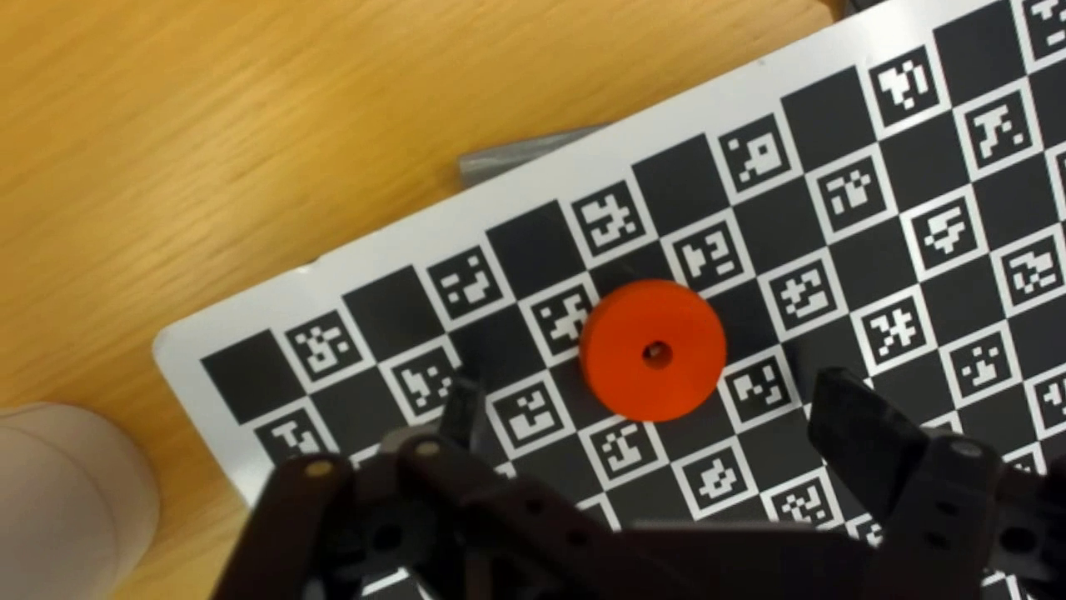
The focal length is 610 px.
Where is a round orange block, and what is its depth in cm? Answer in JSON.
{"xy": [654, 350], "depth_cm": 16.1}
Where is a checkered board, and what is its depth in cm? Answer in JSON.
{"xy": [791, 225], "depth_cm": 15.8}
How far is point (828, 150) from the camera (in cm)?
15.4
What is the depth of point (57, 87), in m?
0.164
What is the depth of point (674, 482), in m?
0.172
